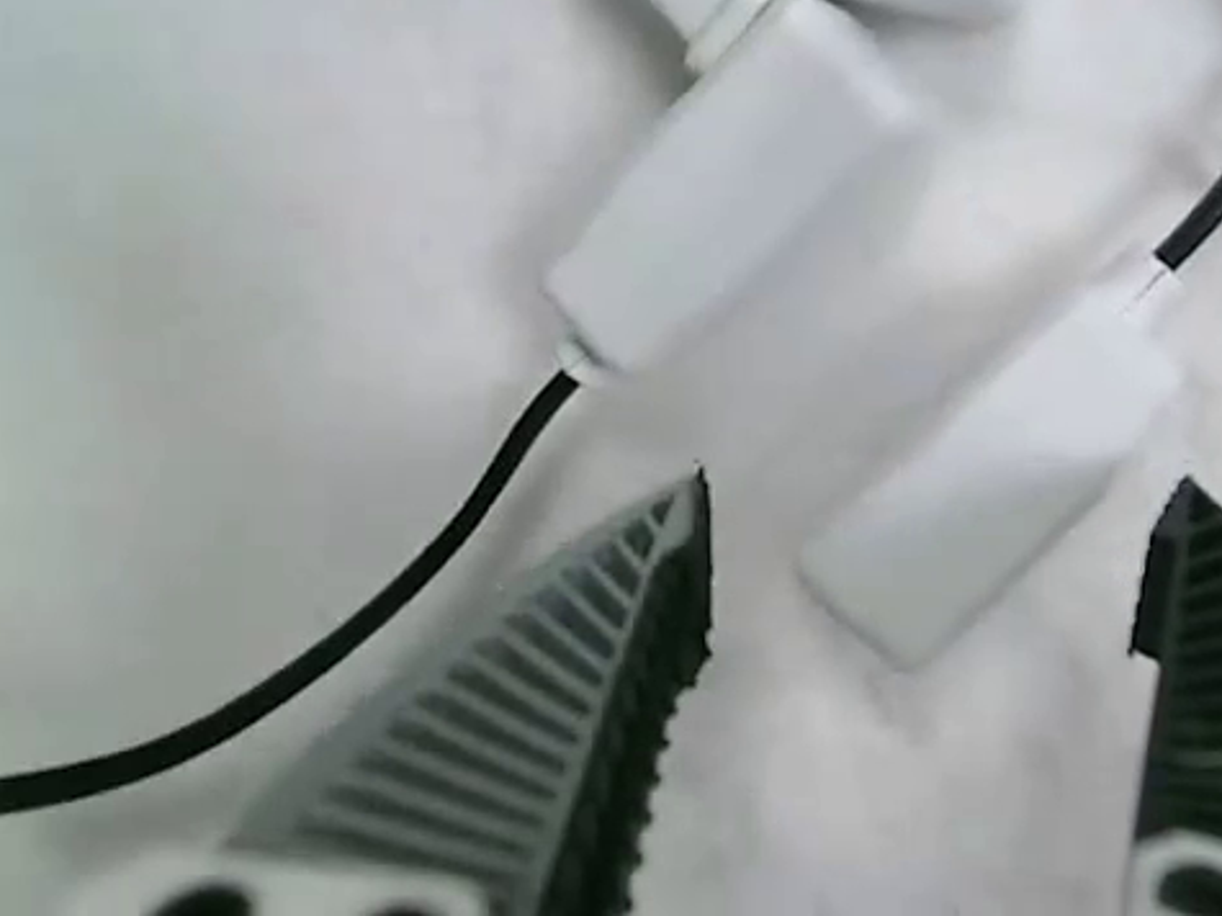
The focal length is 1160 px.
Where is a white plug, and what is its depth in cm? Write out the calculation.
Pixel: (984, 467)
Edge pixels: (957, 405), (1069, 526)
Size in the image = √((1069 - 957)² + (526 - 405)²) = 165 px
Real size ≈ 2.0 cm
Depth = focal length × real size / size in the image = 1160 × 2.0 / 165 = 14.1 cm
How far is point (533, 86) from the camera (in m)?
0.17
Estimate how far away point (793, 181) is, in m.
0.14
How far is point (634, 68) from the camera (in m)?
0.16
